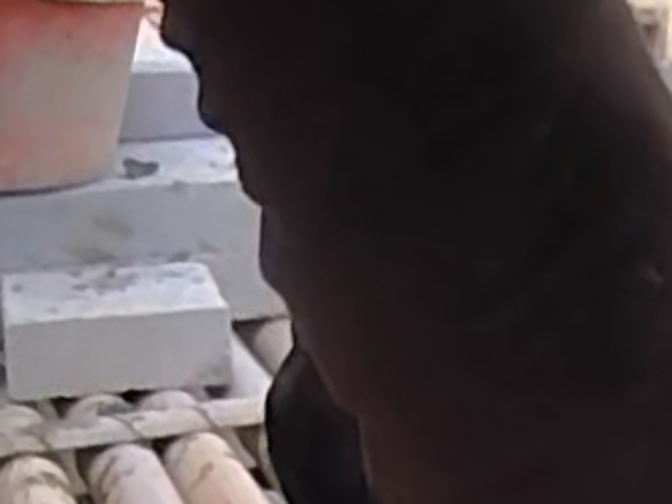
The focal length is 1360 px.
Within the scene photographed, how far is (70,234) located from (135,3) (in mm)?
232

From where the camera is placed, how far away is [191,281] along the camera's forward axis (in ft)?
4.189

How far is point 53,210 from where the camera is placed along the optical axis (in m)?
1.320

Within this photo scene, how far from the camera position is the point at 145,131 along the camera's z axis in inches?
53.84

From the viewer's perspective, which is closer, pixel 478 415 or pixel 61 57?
pixel 478 415

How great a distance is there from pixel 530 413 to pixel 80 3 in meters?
1.093

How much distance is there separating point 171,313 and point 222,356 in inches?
2.67

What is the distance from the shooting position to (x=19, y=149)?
4.110 feet

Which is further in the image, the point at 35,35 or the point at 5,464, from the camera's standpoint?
the point at 35,35

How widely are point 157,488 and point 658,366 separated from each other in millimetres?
853

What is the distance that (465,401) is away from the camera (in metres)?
0.216

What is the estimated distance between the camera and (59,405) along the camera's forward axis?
1.236 m

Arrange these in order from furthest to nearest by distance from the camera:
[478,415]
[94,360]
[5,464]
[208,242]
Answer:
1. [208,242]
2. [94,360]
3. [5,464]
4. [478,415]

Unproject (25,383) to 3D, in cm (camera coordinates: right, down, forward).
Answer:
(-27.3, 11.5, 119.8)

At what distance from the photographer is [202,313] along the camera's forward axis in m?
1.185

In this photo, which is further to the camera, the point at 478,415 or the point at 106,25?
the point at 106,25

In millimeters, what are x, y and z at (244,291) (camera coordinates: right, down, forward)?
(-89, 39, 1319)

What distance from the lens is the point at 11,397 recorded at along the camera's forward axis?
1200mm

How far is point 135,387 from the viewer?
1226 millimetres

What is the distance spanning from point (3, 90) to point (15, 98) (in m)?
0.013

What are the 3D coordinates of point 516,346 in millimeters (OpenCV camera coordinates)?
(29, 15, 219)

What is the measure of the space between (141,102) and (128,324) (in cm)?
29.5

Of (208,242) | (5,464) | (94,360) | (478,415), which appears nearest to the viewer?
(478,415)
